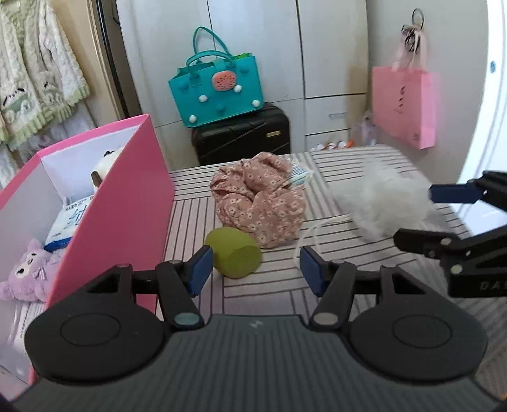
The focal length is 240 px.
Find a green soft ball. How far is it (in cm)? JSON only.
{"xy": [236, 255], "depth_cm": 17.7}
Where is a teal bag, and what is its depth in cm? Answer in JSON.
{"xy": [221, 89], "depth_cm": 70.1}
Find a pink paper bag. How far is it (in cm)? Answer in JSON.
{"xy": [404, 99], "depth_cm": 66.0}
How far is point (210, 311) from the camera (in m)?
0.17
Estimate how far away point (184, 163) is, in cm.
105.9
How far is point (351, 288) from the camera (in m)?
0.08
